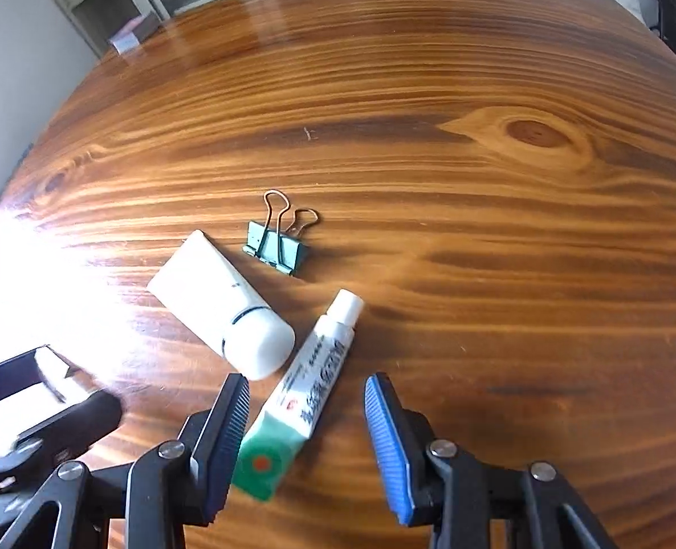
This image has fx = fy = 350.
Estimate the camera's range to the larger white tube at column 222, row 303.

The larger white tube at column 222, row 303 sits about 14.4 cm away.

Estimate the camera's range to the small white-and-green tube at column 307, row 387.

The small white-and-green tube at column 307, row 387 sits about 12.9 cm away.

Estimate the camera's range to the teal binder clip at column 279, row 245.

The teal binder clip at column 279, row 245 sits about 16.3 cm away.

